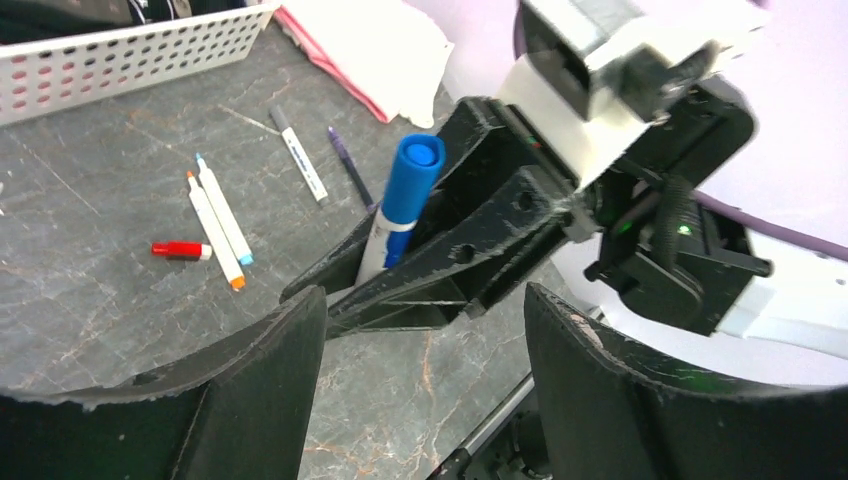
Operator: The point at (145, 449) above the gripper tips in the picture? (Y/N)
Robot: N.
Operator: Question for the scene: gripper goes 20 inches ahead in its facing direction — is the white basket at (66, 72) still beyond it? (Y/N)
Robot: N.
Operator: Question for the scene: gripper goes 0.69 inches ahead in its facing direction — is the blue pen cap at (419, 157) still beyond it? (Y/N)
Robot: Y.
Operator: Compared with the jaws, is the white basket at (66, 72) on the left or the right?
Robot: Left.
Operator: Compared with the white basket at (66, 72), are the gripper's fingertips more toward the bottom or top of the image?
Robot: Bottom.
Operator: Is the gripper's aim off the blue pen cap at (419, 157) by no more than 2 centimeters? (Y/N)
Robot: N.
